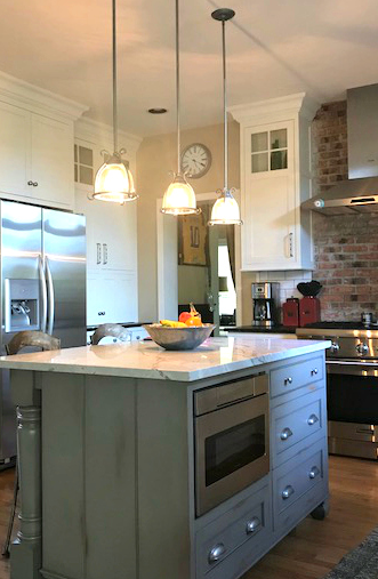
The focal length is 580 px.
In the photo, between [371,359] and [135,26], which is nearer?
[135,26]

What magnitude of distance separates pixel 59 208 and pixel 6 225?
2.43 ft

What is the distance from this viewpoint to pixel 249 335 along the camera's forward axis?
4732 mm

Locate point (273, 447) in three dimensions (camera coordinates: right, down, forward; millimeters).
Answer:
(369, 687, 2543)

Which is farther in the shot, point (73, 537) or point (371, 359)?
point (371, 359)

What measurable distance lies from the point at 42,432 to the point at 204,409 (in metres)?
0.72

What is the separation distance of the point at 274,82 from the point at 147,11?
1.42m

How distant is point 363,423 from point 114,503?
254cm

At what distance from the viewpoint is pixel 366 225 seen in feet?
15.6

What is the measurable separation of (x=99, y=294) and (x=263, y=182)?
1.79m

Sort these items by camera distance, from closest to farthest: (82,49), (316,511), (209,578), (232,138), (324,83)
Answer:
(209,578)
(316,511)
(82,49)
(324,83)
(232,138)

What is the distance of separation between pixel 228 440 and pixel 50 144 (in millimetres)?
3135

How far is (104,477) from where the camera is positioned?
2.14 m

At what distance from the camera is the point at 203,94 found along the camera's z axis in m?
4.57

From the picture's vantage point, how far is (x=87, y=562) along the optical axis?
2.18 meters

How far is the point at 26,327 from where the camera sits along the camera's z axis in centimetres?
410

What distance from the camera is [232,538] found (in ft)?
7.18

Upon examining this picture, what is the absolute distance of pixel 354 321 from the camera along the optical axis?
4743 mm

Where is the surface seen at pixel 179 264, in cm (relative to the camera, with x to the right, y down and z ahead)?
(-12, -33, 755)

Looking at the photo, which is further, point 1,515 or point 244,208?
point 244,208

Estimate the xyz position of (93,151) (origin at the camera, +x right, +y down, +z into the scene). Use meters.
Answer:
(-0.89, -1.28, 5.38)

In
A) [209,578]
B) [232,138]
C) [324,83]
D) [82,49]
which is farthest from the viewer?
[232,138]

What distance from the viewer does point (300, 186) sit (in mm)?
4742
